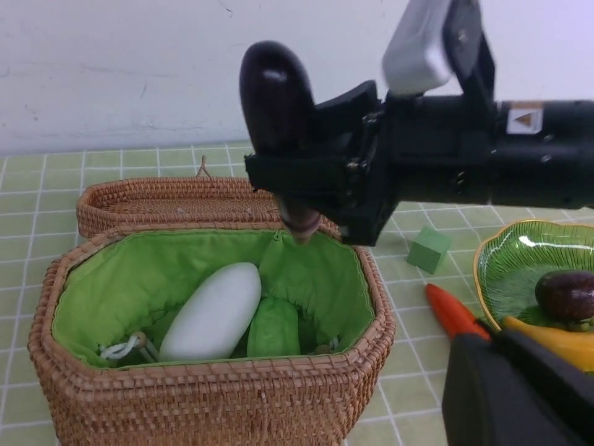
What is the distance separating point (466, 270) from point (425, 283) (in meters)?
0.057

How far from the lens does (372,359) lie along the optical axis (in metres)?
0.398

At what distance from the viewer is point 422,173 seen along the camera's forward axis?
0.287m

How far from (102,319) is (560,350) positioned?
1.370ft

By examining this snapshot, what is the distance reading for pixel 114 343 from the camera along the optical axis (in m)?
0.455

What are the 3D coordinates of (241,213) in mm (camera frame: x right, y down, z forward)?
(-64, -11, 635)

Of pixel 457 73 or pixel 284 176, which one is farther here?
pixel 284 176

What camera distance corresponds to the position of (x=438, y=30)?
0.734 ft

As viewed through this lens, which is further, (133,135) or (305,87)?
(133,135)

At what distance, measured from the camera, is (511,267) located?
0.659 metres

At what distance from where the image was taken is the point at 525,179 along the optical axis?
0.274 metres

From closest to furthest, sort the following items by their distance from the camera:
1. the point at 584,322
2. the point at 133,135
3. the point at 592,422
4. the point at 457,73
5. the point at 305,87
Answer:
the point at 592,422 < the point at 457,73 < the point at 305,87 < the point at 584,322 < the point at 133,135

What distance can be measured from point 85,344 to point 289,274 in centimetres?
18.5

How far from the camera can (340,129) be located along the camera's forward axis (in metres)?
0.316

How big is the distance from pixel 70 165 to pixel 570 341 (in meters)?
0.608

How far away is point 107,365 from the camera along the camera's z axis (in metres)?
0.413

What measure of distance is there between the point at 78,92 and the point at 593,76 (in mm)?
762

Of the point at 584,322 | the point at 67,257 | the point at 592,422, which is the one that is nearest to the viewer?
the point at 592,422

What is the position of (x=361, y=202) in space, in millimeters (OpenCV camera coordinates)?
(33, -11, 289)

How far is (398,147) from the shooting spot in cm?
28.8

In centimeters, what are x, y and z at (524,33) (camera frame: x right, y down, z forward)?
(31.9, -26.7, 80.9)

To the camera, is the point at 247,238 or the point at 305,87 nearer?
the point at 305,87

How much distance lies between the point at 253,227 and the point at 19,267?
0.266 meters
